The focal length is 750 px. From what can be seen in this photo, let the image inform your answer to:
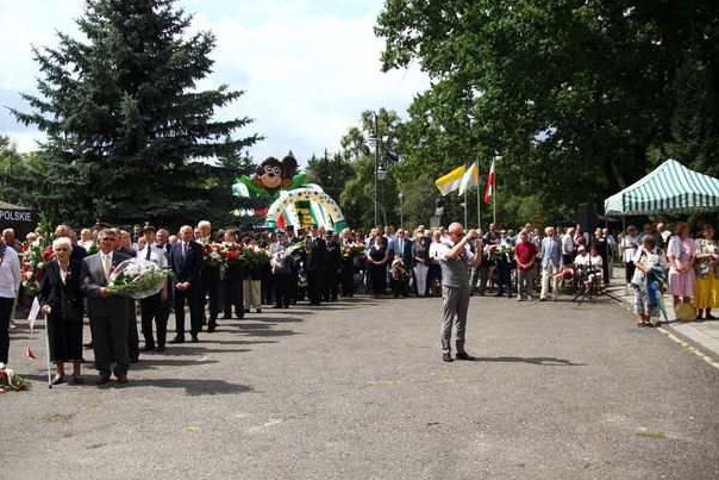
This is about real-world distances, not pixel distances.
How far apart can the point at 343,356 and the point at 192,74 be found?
18535mm

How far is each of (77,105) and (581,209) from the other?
657 inches

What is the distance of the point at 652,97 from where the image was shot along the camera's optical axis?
100 feet

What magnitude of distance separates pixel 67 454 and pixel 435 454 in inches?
117

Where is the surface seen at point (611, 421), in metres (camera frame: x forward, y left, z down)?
(6.93, -2.30, 1.65)

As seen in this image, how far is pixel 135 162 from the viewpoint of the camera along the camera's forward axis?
2572cm

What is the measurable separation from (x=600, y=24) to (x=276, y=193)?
2412cm

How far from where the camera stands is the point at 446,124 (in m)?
35.7

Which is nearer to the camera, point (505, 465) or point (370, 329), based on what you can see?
point (505, 465)

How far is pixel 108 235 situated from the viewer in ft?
30.8

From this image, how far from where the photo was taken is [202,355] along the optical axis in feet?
37.8

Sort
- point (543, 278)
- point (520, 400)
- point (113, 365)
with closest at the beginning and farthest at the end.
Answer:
1. point (520, 400)
2. point (113, 365)
3. point (543, 278)

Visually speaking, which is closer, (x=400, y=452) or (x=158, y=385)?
(x=400, y=452)

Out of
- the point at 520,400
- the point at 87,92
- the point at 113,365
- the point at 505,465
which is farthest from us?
the point at 87,92

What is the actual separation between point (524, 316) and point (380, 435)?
11.1 metres

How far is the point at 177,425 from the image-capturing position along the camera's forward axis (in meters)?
6.88

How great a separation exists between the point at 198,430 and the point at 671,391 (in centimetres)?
514

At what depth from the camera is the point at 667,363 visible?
10.2 metres

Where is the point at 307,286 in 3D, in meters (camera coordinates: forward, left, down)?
(21.88, 1.51, 1.36)

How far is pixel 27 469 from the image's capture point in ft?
18.4

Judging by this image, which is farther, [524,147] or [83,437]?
[524,147]

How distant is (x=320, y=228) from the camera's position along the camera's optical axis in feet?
73.6

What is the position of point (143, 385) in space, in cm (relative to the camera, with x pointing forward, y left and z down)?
(901, 262, 176)
